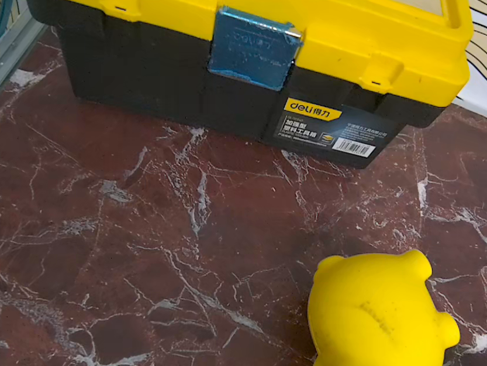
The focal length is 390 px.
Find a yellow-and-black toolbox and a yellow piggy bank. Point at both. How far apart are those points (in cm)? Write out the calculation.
Yellow-and-black toolbox: at (251, 5), depth ≈ 28.9 cm
Yellow piggy bank: at (380, 329), depth ≈ 28.4 cm
Gap in the image plane ≈ 24.0 cm
Depth gap = 28.9 - 28.4 = 0.5 cm
Straight-line distance = sqrt(gap in the image plane^2 + depth gap^2) = sqrt(24.0^2 + 0.5^2) = 24.0 cm
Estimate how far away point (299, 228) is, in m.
0.41
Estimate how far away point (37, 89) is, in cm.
40.3
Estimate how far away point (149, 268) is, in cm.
35.7
